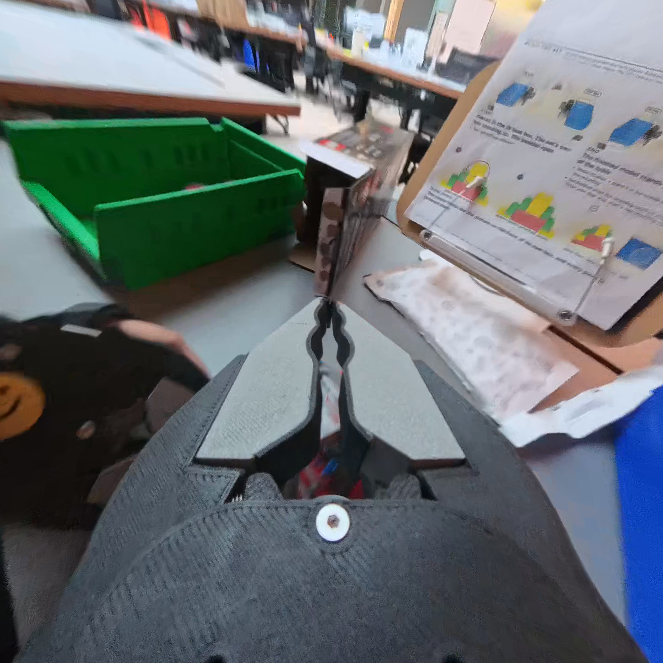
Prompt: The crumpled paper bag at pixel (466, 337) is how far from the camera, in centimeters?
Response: approximately 34.9 centimeters

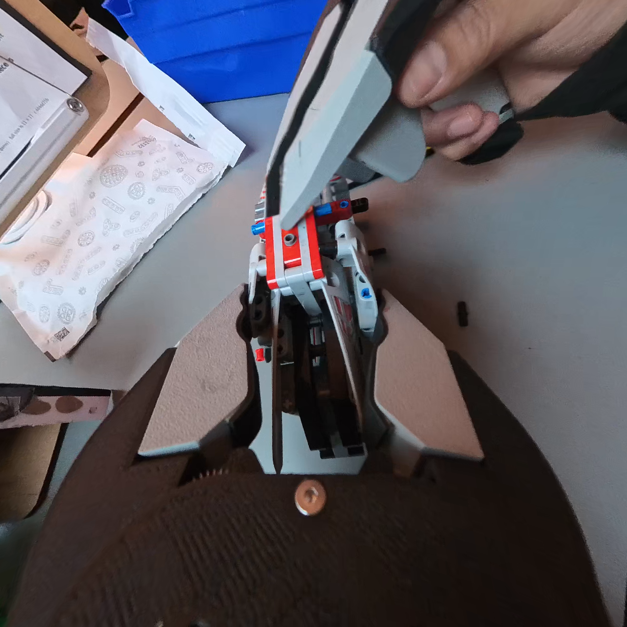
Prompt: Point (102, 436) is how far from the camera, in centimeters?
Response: approximately 6.4 centimeters

